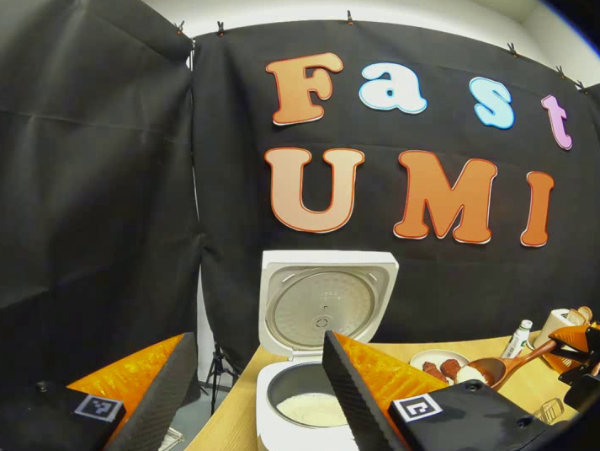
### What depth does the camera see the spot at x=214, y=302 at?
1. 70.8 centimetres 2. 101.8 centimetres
2.

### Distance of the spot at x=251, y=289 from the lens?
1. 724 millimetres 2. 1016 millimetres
2.

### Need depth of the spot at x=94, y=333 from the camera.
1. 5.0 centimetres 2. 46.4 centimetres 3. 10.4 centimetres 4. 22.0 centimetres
2.

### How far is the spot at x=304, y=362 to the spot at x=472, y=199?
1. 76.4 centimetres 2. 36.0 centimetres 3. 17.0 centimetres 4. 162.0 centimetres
1.

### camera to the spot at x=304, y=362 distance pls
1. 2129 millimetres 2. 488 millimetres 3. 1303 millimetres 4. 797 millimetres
2.

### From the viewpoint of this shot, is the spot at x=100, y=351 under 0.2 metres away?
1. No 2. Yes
1.

